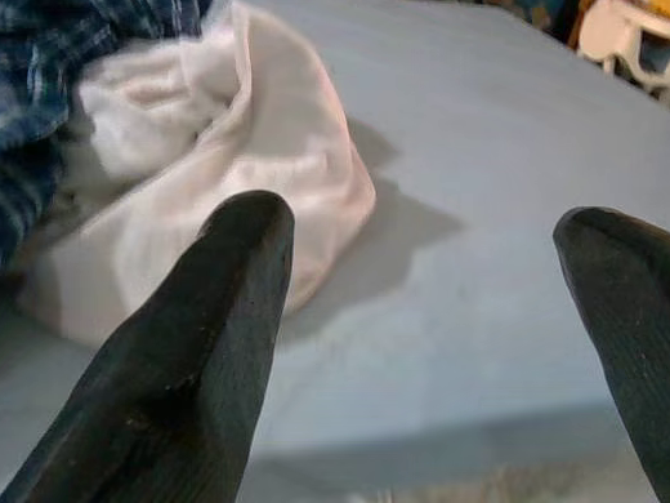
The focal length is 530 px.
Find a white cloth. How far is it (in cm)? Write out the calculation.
Position in the image: (184, 123)
Edges: (33, 255), (344, 119)
Size in pixels = √((344 - 33)² + (255 - 119)²) = 339 px
Physical size ≈ 15.4 cm
Distance = focal length × physical size / size in pixels = 530 × 15.4 / 339 = 24.1 cm
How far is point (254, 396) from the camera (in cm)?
7.8
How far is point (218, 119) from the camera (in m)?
0.26
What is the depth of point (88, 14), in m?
0.29
